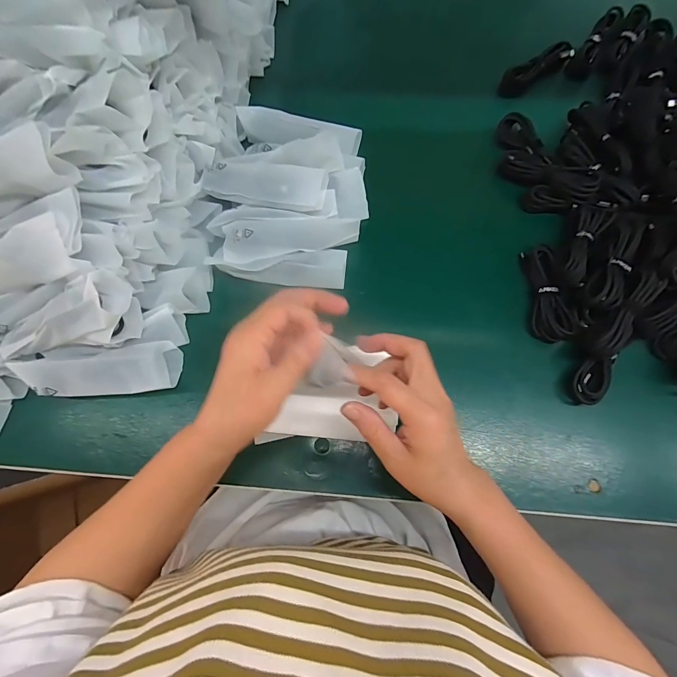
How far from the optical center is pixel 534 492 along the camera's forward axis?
34.7 cm

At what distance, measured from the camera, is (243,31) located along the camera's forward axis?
1.472 feet

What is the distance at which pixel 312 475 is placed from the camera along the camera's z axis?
35.7cm

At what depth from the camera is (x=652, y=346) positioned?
1.234 feet

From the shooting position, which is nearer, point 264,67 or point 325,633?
point 325,633

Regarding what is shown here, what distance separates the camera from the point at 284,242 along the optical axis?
402 millimetres

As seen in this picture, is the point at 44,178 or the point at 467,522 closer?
the point at 467,522

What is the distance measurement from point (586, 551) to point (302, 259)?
169.4cm

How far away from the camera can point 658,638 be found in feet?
4.347

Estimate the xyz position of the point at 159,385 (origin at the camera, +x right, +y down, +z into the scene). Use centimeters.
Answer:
(-18.4, 4.8, 36.3)

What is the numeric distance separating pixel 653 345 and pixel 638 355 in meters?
0.017

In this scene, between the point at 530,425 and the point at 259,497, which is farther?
the point at 259,497

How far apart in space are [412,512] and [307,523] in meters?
0.122

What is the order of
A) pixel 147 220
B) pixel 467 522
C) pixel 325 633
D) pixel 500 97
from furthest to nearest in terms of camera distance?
1. pixel 500 97
2. pixel 147 220
3. pixel 467 522
4. pixel 325 633

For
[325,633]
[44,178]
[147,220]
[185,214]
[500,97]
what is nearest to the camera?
[325,633]

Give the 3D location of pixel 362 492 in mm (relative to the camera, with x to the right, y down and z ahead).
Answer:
(24, 155, 353)

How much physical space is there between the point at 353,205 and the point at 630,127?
0.353m

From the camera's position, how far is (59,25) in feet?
0.983

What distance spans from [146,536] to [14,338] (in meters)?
0.259

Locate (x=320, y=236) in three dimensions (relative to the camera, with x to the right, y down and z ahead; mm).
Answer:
(-21, -116, 403)

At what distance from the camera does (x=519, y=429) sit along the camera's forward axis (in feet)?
1.195

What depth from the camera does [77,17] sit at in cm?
29.5

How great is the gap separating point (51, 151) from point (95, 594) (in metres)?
0.365
